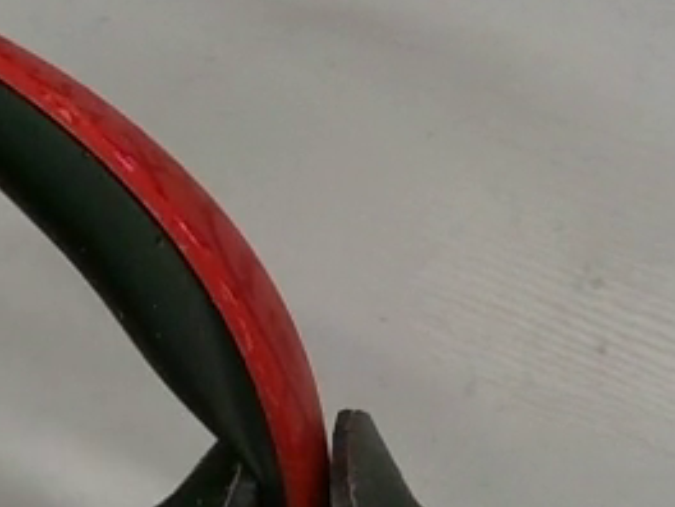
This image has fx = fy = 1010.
* **the spot at x=67, y=19 depth:** 41 cm
* **relative depth the spot at x=313, y=326 wrt the spot at x=21, y=90:** 25 cm
* **the headphones near x=98, y=172 z distance from camera:** 11 cm
* **the spot at x=88, y=106 distance from viewpoint:** 12 cm
* **the spot at x=172, y=34 depth from viewpoint:** 40 cm
